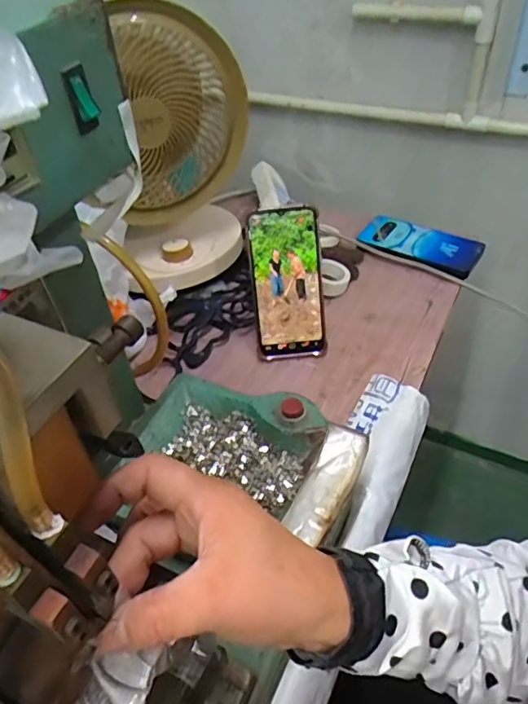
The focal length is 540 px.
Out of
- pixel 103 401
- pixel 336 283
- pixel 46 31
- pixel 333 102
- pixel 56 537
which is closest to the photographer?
pixel 56 537

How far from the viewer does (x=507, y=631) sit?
0.277 meters

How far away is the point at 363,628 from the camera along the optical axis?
9.35 inches

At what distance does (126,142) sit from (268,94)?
2.621 feet

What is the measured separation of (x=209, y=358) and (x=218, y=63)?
12.39 inches

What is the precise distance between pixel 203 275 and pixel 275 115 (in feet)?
1.607

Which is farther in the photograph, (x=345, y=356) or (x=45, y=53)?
(x=345, y=356)

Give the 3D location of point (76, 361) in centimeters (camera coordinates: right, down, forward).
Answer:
(-6.7, 0.3, 19.5)

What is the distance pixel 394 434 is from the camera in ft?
1.785

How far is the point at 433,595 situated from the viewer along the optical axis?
0.846ft

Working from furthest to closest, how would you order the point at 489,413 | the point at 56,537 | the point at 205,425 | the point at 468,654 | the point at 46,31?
1. the point at 489,413
2. the point at 205,425
3. the point at 468,654
4. the point at 46,31
5. the point at 56,537

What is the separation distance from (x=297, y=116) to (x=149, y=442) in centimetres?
75.5

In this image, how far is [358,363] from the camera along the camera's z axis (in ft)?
2.020

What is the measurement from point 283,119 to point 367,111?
0.162 m

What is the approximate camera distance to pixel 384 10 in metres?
0.781

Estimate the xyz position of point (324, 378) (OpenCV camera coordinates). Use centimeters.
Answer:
(6.8, 3.0, 60.6)

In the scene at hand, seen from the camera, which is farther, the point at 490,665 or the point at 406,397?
the point at 406,397

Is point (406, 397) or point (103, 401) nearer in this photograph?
point (103, 401)

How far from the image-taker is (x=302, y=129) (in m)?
1.020

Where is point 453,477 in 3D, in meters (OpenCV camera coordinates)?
(0.502, 0.334, 1.439)

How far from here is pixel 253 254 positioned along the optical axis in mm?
591

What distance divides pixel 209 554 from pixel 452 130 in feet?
2.703

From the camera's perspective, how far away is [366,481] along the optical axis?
1.648 feet
